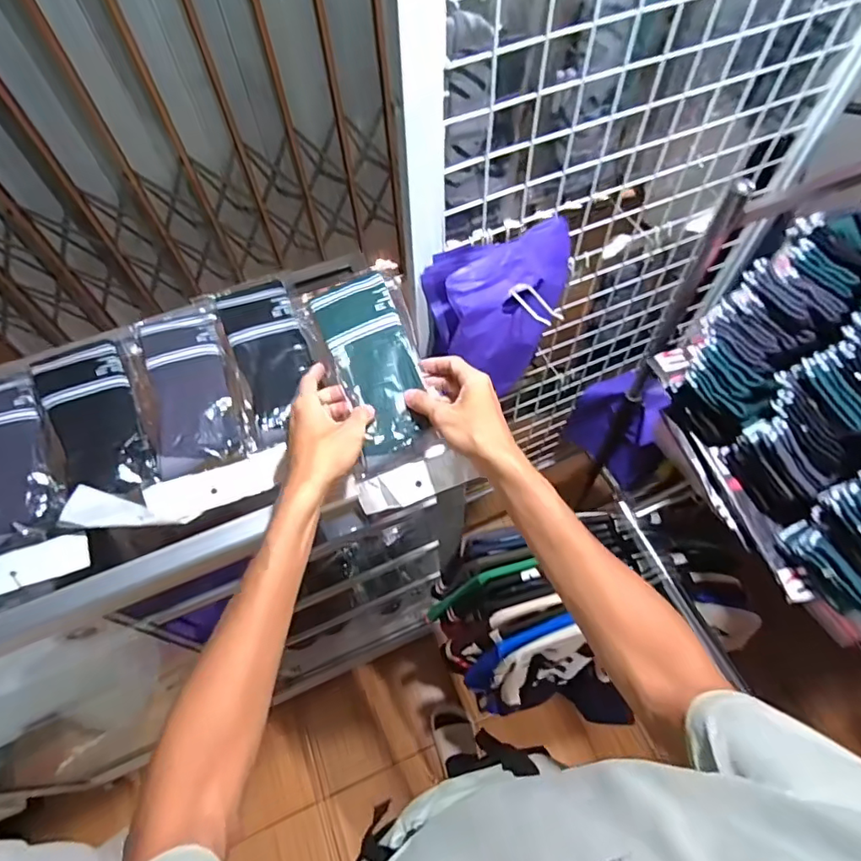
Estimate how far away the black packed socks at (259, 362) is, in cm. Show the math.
Edges: (237, 287), (282, 442)
True size ≈ 20.1 cm
Apparent size = √((282 - 237)² + (442 - 287)²) = 161 px
Focal length ≈ 530 px
Depth = focal length · true size / apparent size = 530 · 20.1 / 161 = 66.2 cm
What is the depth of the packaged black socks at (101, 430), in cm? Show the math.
Edges: (93, 339), (139, 503)
True size ≈ 19.8 cm
Apparent size = √((139 - 93)² + (503 - 339)²) = 170 px
Depth = focal length · true size / apparent size = 530 · 19.8 / 170 = 61.7 cm
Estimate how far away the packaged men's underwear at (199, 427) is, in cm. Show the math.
Edges: (197, 303), (197, 519)
True size ≈ 26.0 cm
Apparent size = 519 - 303 = 216 px
Depth = focal length · true size / apparent size = 530 · 26.0 / 216 = 63.8 cm
